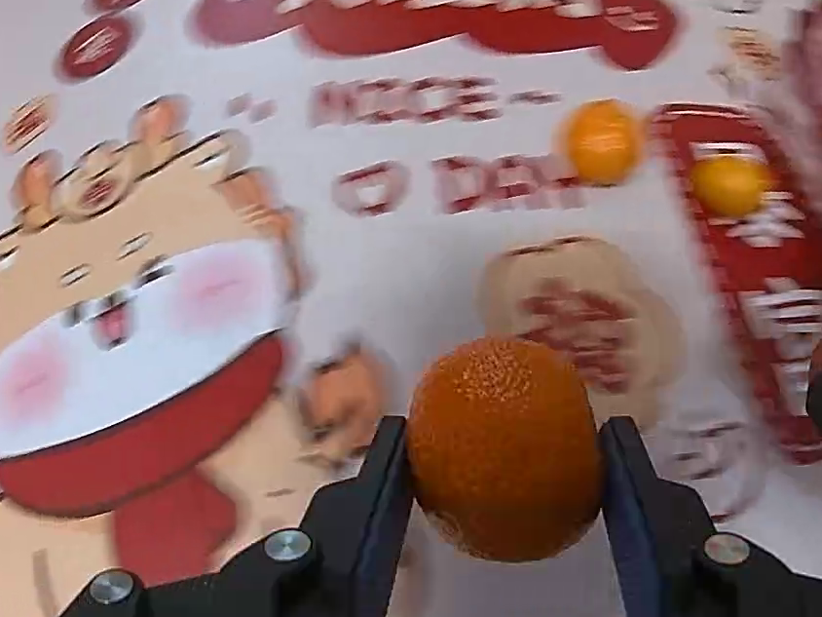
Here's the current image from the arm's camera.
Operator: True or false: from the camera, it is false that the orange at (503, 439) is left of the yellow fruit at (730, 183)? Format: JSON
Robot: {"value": "false"}
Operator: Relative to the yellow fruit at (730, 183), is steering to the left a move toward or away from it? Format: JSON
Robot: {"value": "away from"}
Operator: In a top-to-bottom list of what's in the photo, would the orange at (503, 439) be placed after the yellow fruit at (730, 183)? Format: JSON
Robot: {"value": "yes"}
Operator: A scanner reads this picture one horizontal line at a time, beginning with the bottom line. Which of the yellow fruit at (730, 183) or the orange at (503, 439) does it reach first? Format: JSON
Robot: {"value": "the orange"}
